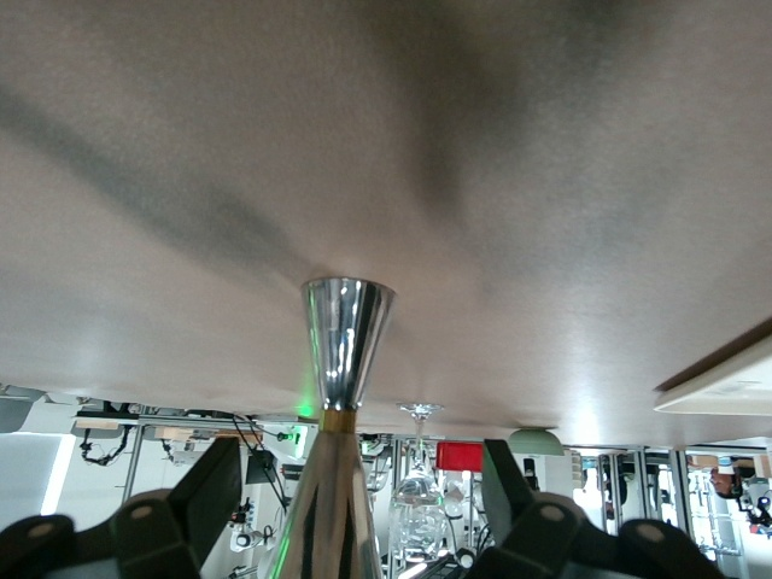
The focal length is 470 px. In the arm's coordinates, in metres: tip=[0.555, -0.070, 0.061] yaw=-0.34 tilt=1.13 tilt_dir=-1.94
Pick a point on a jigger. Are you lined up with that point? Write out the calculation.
Jigger: pixel (343, 363)
Where the gripper would land if lowered vertically: (360, 471)
Error right in the image ~ -0.010 m
Error up in the image ~ -0.006 m (as if seen from straight overhead; perspective puts the point's pixel above the landing spot)
Image right, in the arm's axes = (cos(yaw), sin(yaw)) = (cos(-0.34), sin(-0.34)) = (0.943, -0.333)
Image up, in the arm's axes = (-sin(yaw), cos(yaw)) = (0.333, 0.943)
Move = error right * image right + error up * image up = -0.010 * (0.943, -0.333) + (-0.006) * (0.333, 0.943) = (-0.011, -0.002) m
Target = tip + move = (0.555, -0.070) + (-0.011, -0.002) = (0.544, -0.072) m
Length of the move = sqrt((-0.011)**2 + (-0.002)**2) = 0.011 m
Lined up (within 0.02 m)? 0.011 < 0.02, so yes
